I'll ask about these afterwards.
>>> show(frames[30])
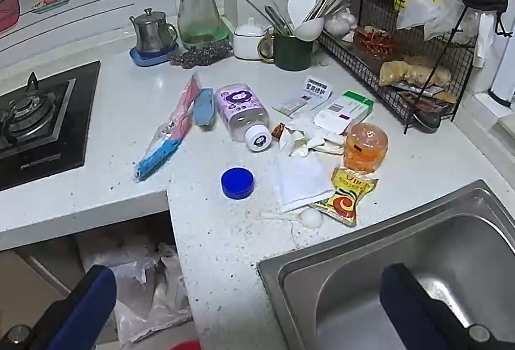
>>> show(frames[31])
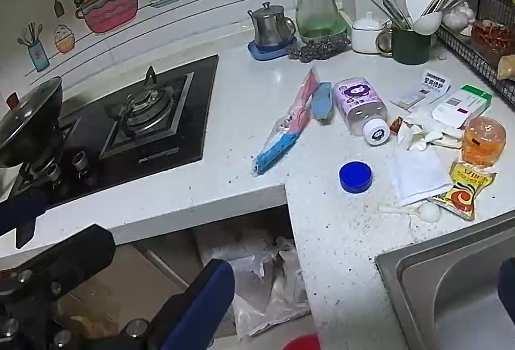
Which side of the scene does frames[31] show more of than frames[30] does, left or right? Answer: Left.
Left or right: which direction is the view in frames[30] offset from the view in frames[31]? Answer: Right.
